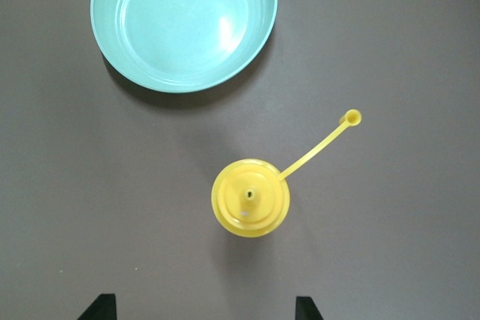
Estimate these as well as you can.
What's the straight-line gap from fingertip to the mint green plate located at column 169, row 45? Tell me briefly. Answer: About 28.7 cm from the mint green plate.
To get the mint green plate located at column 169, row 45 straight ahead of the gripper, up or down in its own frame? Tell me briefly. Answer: It's up.
